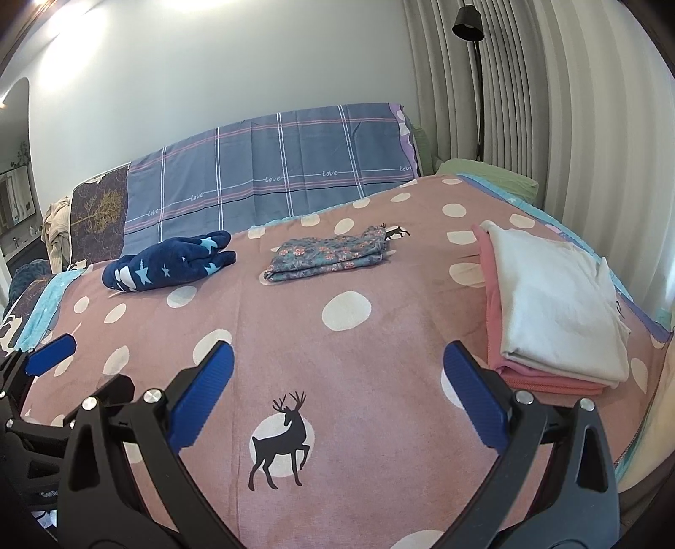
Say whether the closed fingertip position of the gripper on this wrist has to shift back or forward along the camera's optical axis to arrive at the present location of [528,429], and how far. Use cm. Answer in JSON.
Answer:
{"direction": "back", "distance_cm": 8.2}

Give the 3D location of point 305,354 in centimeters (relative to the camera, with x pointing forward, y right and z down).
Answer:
(29.6, -3.8, 10.3)

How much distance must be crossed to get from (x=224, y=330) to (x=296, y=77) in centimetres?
132.7

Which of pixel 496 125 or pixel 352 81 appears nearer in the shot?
pixel 496 125

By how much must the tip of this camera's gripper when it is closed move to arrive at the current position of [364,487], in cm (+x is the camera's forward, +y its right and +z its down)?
(3.0, 2.1, 14.8)

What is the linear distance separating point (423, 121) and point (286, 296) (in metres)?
1.449

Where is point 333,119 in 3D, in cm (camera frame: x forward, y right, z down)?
(110.4, -1.9, -71.6)

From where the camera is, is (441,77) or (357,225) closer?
(357,225)

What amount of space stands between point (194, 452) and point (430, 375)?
0.861 ft

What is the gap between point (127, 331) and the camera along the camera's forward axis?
0.355 m

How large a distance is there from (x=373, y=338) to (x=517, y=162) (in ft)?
3.286

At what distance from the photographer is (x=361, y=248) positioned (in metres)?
0.445

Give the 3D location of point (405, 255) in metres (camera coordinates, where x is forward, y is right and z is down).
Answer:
(0.451, 0.121, -0.024)

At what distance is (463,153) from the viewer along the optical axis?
3.720ft

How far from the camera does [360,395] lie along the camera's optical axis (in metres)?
0.240

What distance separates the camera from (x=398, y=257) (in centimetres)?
43.8

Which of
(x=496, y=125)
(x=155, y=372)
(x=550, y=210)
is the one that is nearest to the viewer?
(x=155, y=372)

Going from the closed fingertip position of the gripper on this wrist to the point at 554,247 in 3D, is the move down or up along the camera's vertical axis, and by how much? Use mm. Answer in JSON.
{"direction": "up", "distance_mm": 70}

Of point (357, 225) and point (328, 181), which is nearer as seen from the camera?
point (357, 225)

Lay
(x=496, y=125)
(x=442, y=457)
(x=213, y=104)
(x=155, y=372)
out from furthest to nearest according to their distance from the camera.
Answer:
(x=213, y=104) → (x=496, y=125) → (x=155, y=372) → (x=442, y=457)

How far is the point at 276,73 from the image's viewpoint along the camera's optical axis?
1.049m

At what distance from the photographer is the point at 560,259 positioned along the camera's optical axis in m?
0.266

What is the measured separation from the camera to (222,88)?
3.297 ft

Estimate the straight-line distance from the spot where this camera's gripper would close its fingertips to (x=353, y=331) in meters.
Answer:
0.188

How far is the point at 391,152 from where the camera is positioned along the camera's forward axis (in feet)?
3.712

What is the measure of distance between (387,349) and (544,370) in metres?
0.176

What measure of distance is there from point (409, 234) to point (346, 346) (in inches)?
15.71
